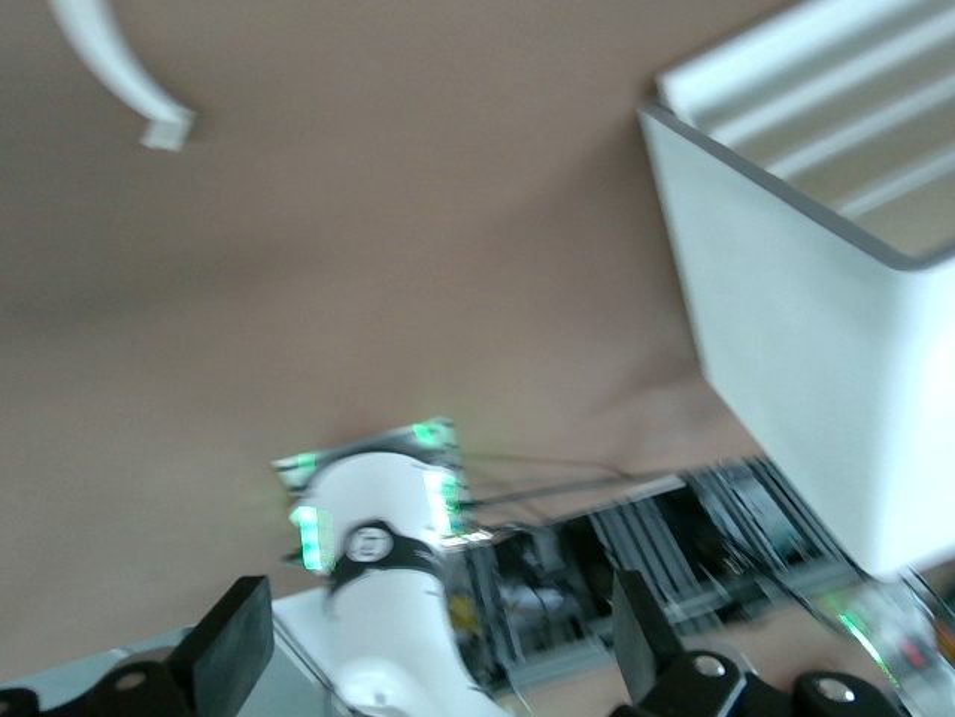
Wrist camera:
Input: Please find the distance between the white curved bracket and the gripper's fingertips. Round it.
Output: About 40cm
